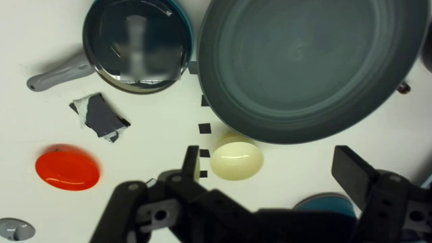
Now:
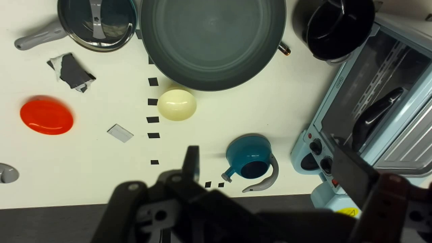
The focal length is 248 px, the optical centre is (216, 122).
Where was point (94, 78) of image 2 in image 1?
[128, 124]
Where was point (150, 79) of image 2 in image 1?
[200, 126]
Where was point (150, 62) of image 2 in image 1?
[203, 103]
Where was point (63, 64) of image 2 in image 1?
[89, 107]
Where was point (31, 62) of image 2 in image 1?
[49, 105]
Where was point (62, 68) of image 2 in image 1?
[89, 112]
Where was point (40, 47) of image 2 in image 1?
[61, 85]
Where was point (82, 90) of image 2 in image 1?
[112, 139]
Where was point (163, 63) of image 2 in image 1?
[222, 106]
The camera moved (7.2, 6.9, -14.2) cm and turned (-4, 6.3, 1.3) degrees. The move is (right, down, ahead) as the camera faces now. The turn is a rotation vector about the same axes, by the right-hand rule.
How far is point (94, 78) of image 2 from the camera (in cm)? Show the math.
In image 1: (128, 124)
Lens distortion: small
With the camera's turn undone = (128, 124) rotated by (4, -6.3, -1.3) degrees = (96, 109)
Parallax in y = 109 - 78 = 31 px
Pixels from centre = 109 - 122 = -13 px
Depth = (focal length * move down - pixels from centre * move ahead) / parallax = (248 * 6.9 - (-13) * (-14.2)) / 31 = (1711.2 - 184.6) / 31 = 1526.6 / 31 = 49.2 cm
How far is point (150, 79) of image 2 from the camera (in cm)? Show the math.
In image 1: (200, 126)
Lens distortion: small
With the camera's turn undone = (200, 126) rotated by (4, -6.3, -1.3) degrees = (172, 109)
Parallax in y = 109 - 79 = 30 px
Pixels from centre = 109 - 122 = -13 px
Depth = (focal length * move down - pixels from centre * move ahead) / parallax = (248 * 6.9 - (-13) * (-14.2)) / 30 = (1711.2 - 184.6) / 30 = 1526.6 / 30 = 50.9 cm
